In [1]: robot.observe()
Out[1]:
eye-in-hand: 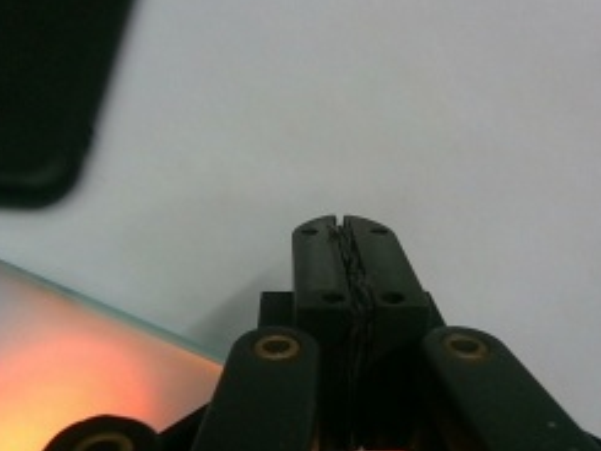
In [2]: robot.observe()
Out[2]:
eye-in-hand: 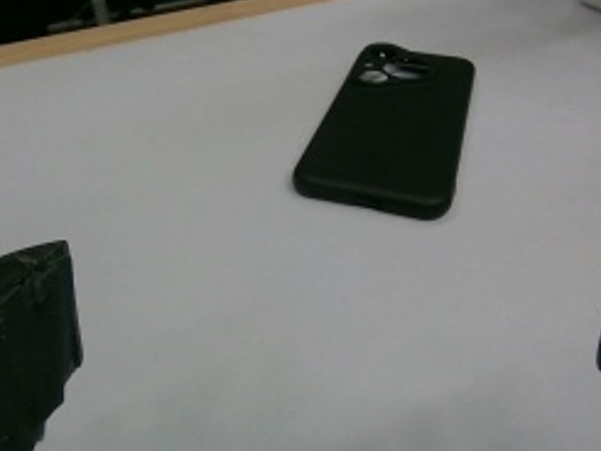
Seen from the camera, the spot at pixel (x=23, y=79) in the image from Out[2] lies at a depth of 36 cm.
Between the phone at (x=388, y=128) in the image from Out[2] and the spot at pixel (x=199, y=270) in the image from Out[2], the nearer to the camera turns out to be the spot at pixel (x=199, y=270) in the image from Out[2].
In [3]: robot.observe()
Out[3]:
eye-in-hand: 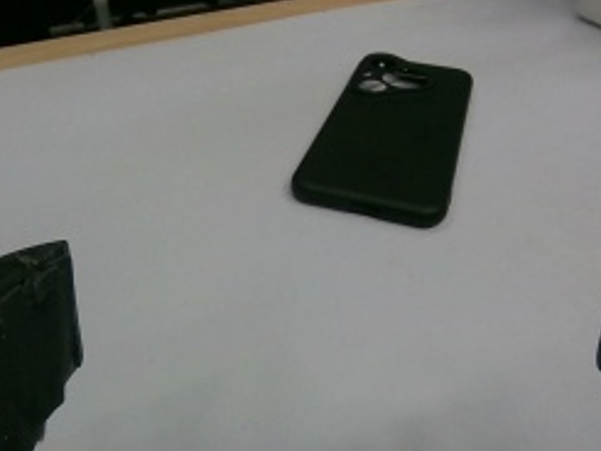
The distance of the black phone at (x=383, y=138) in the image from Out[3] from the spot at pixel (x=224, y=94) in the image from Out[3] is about 12 cm.
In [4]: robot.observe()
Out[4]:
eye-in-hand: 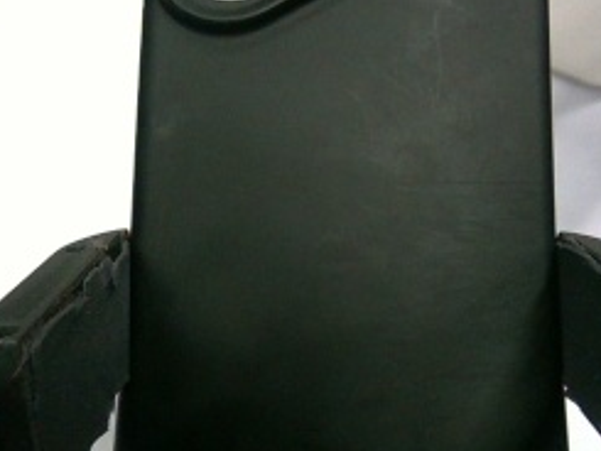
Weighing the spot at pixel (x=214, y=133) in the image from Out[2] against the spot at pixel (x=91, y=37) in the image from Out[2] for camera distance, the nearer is the spot at pixel (x=214, y=133) in the image from Out[2].
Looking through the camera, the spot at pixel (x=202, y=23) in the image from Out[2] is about 48 cm away.
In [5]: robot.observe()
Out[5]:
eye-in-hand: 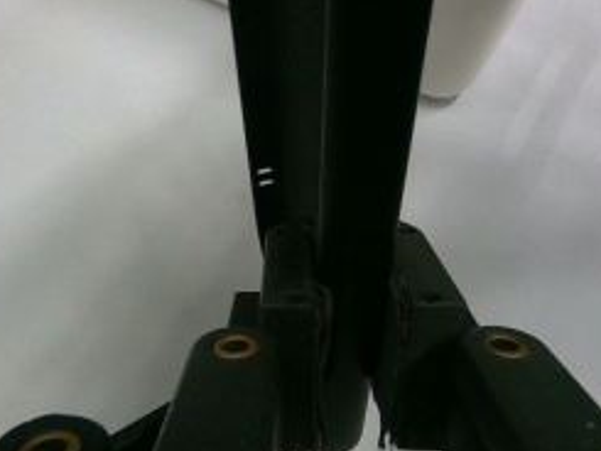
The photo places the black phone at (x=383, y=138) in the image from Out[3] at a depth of 30 cm.
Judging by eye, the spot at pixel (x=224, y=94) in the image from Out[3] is 35 cm from the camera.
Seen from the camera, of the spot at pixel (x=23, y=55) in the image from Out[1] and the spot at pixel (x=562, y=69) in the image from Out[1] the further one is the spot at pixel (x=562, y=69) in the image from Out[1].
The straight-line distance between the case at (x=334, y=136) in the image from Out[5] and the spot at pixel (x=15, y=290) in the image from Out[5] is 17 cm.
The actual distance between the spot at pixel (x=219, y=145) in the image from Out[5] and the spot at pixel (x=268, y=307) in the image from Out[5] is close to 18 cm.
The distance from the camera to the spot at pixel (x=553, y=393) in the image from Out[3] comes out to 19 cm.
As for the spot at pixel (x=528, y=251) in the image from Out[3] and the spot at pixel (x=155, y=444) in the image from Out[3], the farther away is the spot at pixel (x=528, y=251) in the image from Out[3].
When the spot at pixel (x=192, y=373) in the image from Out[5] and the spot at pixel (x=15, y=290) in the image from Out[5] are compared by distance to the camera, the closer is the spot at pixel (x=192, y=373) in the image from Out[5].
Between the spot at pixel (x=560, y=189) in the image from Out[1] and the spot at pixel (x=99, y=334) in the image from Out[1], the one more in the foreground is the spot at pixel (x=99, y=334) in the image from Out[1].
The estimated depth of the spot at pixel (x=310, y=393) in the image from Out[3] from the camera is 19 cm.
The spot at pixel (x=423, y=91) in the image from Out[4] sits 9 cm from the camera.
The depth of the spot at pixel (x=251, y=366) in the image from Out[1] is 7 cm.
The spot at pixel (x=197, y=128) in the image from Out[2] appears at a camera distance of 31 cm.
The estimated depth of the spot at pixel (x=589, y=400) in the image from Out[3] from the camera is 19 cm.
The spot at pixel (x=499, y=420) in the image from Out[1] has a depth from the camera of 6 cm.
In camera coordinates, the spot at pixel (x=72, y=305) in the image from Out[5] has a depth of 20 cm.
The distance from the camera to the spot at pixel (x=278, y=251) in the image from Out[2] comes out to 24 cm.
